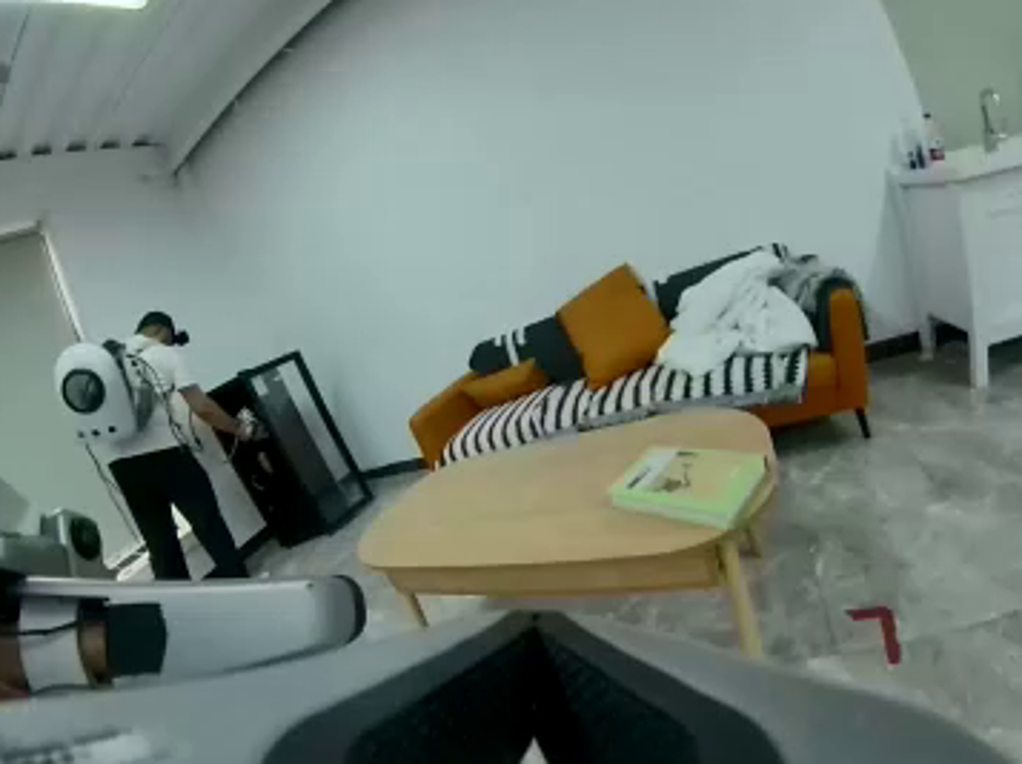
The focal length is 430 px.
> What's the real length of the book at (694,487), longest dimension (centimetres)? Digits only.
26.0
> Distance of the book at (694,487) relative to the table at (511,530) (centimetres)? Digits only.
35.9
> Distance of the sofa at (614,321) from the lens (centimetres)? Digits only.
169.5
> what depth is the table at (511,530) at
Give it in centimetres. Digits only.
82.4
